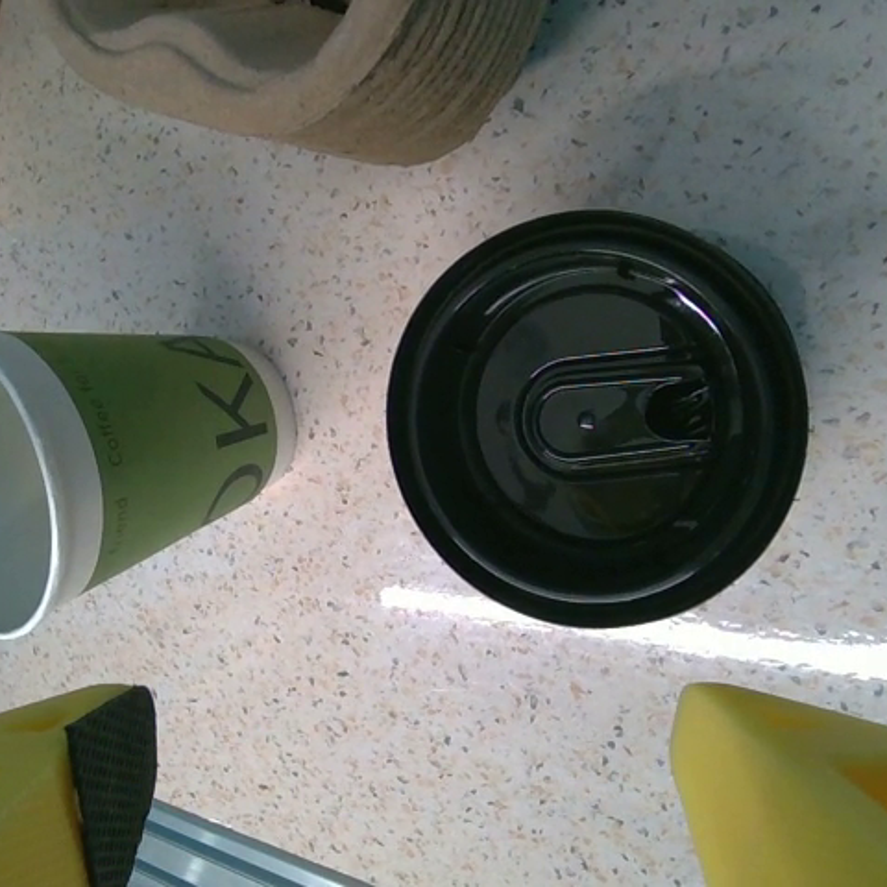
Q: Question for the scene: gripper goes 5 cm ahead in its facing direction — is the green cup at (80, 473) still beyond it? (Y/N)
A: Y.
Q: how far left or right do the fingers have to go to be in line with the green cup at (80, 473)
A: 8.1 cm left.
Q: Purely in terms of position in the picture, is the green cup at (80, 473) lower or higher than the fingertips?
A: Higher.
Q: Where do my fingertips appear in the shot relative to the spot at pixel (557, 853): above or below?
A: Above.
